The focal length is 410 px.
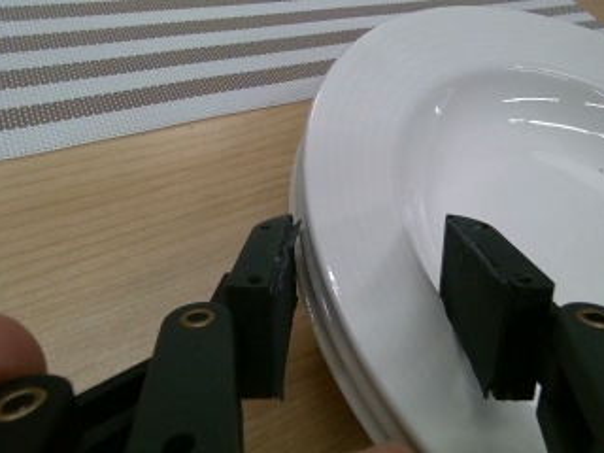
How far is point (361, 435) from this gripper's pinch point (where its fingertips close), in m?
0.057

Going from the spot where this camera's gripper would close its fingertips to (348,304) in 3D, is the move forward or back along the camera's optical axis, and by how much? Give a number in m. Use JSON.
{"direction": "back", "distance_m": 0.030}

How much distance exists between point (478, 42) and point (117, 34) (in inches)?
6.45

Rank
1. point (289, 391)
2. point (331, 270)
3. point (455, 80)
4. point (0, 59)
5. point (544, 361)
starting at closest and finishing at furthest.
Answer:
1. point (544, 361)
2. point (331, 270)
3. point (289, 391)
4. point (455, 80)
5. point (0, 59)

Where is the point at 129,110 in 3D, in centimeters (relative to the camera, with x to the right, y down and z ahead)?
(-7.1, -4.8, 17.5)

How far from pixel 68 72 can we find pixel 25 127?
0.035 meters

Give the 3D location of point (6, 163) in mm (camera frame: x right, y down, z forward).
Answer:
(-104, -22, 152)

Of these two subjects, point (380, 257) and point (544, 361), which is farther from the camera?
point (380, 257)

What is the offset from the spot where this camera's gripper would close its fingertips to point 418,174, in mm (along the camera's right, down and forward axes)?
(20, -25, 20)

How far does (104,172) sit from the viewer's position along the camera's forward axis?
0.157m

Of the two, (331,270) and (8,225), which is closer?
(331,270)

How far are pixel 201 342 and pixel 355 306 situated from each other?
0.033 meters

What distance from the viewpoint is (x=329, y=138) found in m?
0.103

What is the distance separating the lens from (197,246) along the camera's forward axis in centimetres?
14.7

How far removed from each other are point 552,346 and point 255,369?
5.1 cm

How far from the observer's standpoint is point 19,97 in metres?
0.169

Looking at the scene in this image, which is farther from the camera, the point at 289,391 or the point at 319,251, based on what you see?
the point at 289,391

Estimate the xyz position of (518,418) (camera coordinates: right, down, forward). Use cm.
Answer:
(4.2, 3.7, 7.6)

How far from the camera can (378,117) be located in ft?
0.379

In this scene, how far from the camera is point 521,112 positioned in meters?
0.167

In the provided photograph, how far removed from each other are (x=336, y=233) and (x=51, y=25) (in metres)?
0.186

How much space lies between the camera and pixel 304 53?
0.719 ft

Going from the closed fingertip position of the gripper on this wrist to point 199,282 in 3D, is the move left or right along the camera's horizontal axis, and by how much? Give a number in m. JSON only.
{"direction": "left", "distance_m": 0.053}

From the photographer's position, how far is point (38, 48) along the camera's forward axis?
18.6 centimetres

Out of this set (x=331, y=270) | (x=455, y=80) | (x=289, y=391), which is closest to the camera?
(x=331, y=270)

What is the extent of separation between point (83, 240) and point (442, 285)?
0.116m

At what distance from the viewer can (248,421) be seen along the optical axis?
0.393ft
